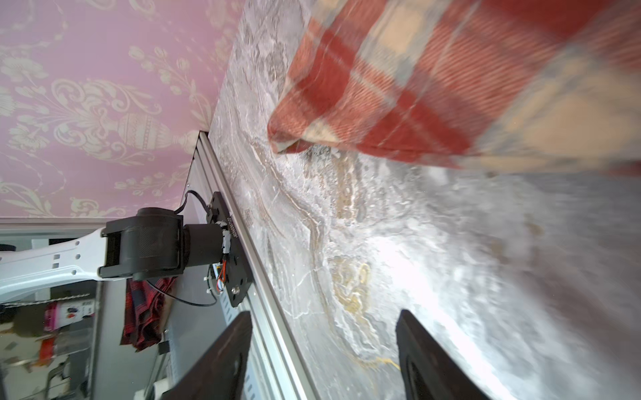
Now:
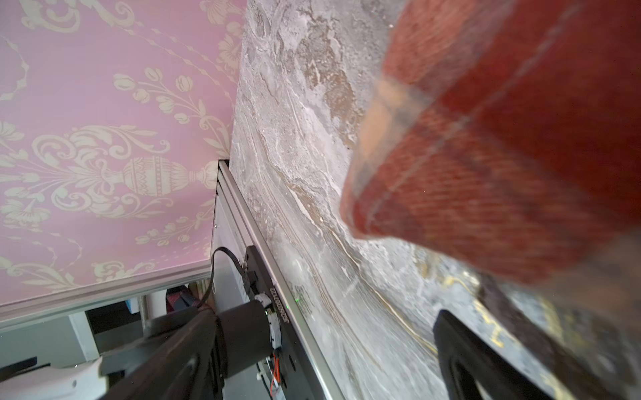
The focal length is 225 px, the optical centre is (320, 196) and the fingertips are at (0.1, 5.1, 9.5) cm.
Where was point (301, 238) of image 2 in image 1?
[253, 176]
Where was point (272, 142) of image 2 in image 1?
[243, 114]
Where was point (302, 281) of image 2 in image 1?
[250, 204]
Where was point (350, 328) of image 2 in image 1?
[272, 221]
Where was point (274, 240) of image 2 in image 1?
[235, 182]
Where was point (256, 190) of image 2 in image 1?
[227, 150]
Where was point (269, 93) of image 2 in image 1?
[246, 82]
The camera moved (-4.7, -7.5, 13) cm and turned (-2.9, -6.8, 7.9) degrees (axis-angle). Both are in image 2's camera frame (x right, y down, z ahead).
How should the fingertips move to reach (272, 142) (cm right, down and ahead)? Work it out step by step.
Match in image 1: (243, 114)
Lens distortion: small, but non-square pixels can throw off triangulation
Estimated depth ≈ 26.5 cm
Right of the camera ≈ -5.7 cm
Down from the camera ≈ -6.0 cm
Offset = (right, down, depth) - fingertips = (-5.7, -6.0, 26.5) - (0.1, 5.1, 9.5) = (-5.8, -11.1, 17.0) cm
Would closing now pinch that exact spot? no
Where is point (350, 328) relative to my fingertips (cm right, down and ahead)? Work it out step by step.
Match in image 1: (272, 221)
Lens distortion: small
Without the rotation = (272, 221) rotated by (2.9, 6.8, -7.9) degrees = (302, 214)
Shift in y = 214 - 328 = -114 px
Pixels from centre = 214 - 196 = 18 px
Depth = (focal length * move down - pixels from centre * move ahead) / shift = (225 * (-7.5) - 18 * 13) / (-114) = (-1687.5 - 234) / (-114) = -1921.5 / (-114) = 16.9 cm
Right of the camera ≈ 2.2 cm
Down from the camera ≈ 9.3 cm
Offset = (right, down, depth) - fingertips = (2.2, 9.3, 16.9) - (0.1, 5.1, 9.5) = (2.1, 4.2, 7.4) cm
Would closing now pinch that exact spot? no
